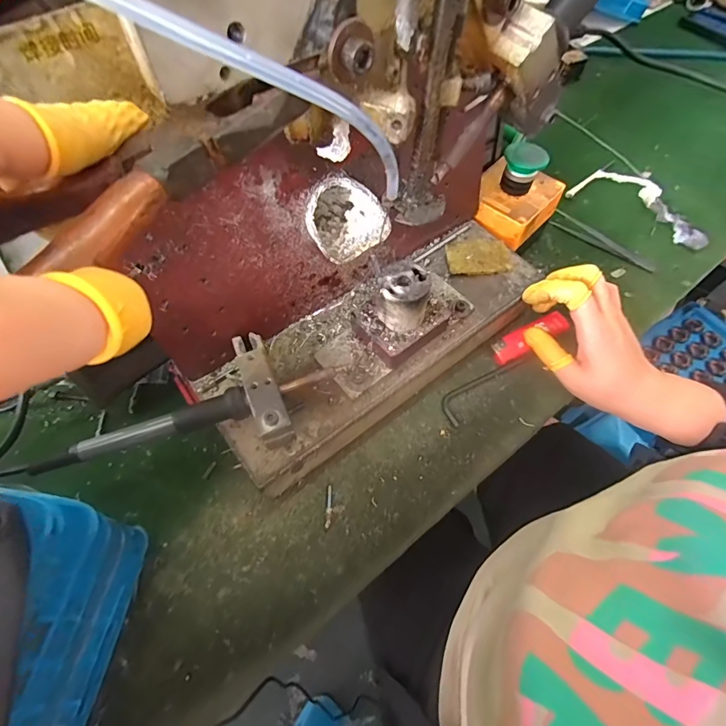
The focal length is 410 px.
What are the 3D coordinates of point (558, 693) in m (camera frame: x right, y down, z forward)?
(0.086, 0.145, 0.178)

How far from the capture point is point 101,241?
11.0 centimetres

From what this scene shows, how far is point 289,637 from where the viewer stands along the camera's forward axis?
27.9 centimetres

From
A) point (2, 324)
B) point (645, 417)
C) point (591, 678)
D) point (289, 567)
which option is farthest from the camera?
point (645, 417)

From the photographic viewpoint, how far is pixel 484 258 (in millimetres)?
362

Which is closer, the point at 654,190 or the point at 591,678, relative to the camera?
the point at 591,678

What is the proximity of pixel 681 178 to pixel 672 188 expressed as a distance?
0.028 meters

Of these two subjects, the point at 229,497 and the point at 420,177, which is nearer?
the point at 420,177

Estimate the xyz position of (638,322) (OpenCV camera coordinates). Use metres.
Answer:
(0.270, -0.040, 0.399)

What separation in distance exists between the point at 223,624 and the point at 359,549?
0.105m

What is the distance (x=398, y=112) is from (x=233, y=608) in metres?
0.318

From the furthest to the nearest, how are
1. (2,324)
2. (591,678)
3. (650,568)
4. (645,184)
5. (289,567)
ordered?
(645,184)
(289,567)
(650,568)
(591,678)
(2,324)

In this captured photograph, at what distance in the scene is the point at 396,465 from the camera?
0.333m

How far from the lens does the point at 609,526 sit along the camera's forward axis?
27.9 centimetres

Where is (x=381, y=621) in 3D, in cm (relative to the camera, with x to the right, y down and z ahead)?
(2.3, 33.3, 52.6)

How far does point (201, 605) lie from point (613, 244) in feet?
1.676

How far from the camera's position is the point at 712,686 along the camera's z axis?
0.524 feet

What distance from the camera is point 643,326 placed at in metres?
0.400

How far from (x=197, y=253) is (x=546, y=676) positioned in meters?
0.289

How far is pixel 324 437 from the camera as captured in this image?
295 mm

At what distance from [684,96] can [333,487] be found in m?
0.709

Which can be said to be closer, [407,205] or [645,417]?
[407,205]

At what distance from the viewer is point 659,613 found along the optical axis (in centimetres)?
20.1
